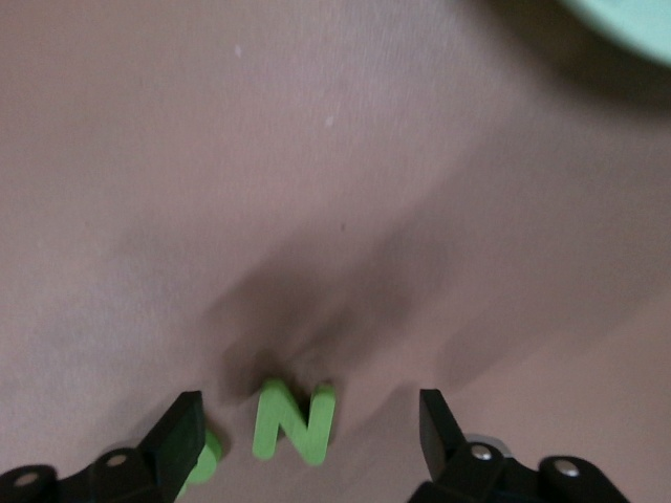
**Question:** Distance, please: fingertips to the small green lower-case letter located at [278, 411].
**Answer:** That's about 0.5 inches.

